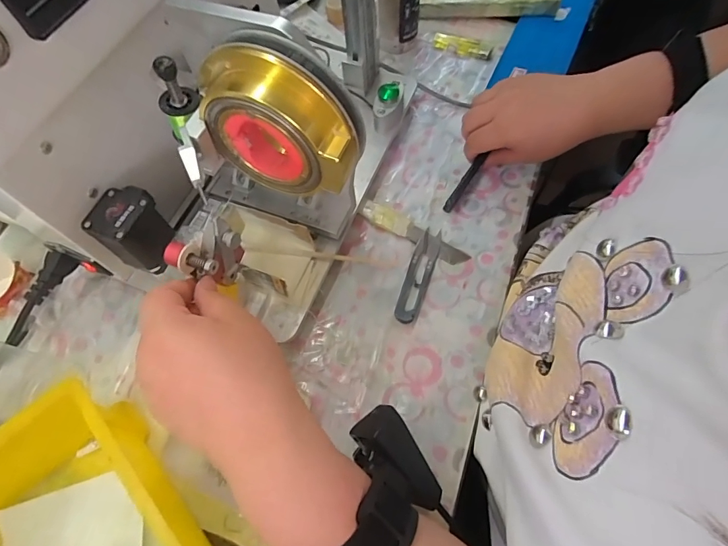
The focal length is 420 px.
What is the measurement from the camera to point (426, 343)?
0.372 metres

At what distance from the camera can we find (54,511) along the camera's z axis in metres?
0.320

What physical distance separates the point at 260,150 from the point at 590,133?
11.45 inches

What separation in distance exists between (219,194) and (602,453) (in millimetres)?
370

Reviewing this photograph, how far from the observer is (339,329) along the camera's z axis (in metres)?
0.386

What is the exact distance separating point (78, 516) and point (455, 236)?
394 millimetres

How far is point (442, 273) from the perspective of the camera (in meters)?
0.403

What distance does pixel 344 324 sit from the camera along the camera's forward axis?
1.272ft

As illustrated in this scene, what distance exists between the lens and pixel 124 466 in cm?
27.5

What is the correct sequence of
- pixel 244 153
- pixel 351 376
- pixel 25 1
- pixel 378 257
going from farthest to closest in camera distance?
pixel 378 257
pixel 351 376
pixel 244 153
pixel 25 1

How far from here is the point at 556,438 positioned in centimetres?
22.2

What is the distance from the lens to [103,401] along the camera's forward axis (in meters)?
0.371

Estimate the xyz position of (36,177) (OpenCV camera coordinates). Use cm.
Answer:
(-22.9, -6.7, 29.1)

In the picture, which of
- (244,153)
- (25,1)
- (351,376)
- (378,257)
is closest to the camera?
(25,1)

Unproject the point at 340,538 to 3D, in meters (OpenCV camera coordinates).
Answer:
(-0.012, 0.134, 0.211)

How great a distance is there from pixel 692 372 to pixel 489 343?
19.0 centimetres

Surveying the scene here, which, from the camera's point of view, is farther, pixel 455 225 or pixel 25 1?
pixel 455 225

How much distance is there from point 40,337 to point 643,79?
0.584 m

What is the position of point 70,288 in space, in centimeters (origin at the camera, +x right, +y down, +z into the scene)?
(-29.3, 1.5, 41.6)

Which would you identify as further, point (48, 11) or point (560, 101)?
point (560, 101)

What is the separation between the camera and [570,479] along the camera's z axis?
7.93 inches

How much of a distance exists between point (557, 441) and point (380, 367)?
17.0 cm

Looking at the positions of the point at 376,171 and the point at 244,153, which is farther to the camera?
the point at 376,171
